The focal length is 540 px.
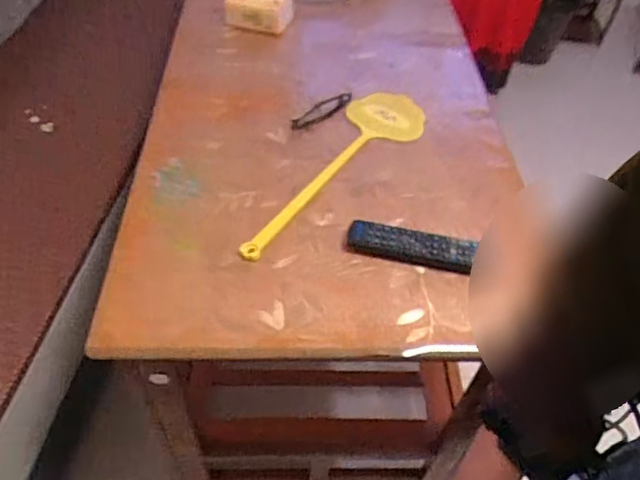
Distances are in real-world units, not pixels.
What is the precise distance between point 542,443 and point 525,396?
0.124 ft

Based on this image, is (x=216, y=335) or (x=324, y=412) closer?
(x=216, y=335)

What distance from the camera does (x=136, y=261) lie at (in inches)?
29.28

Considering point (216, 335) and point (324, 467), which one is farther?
point (324, 467)

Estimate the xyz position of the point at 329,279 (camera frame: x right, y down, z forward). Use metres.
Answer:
(0.014, 0.054, 0.742)

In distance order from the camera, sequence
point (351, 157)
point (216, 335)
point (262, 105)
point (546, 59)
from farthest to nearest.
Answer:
point (546, 59), point (262, 105), point (351, 157), point (216, 335)

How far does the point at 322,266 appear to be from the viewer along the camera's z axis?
0.758 metres

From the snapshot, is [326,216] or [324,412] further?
[324,412]

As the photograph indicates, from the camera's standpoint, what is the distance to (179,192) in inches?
32.73

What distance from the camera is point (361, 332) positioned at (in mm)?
688

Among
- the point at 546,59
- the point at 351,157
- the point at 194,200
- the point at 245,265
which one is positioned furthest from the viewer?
the point at 546,59

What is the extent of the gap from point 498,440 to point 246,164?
1.878 feet

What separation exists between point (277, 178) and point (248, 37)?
42.5cm

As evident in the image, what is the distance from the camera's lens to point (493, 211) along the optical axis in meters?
0.834

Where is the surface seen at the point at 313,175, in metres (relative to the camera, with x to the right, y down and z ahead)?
(-0.011, -0.104, 0.881)

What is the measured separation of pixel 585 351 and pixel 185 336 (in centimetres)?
44.5

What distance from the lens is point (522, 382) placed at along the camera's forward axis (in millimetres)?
439

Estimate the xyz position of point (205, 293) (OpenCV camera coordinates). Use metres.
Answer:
(-0.150, 0.071, 0.713)

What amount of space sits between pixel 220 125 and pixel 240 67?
169 millimetres

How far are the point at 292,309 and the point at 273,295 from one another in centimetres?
3.4

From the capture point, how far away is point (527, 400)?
43.8 centimetres

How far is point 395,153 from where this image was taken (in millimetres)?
913

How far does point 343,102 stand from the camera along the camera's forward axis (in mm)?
998
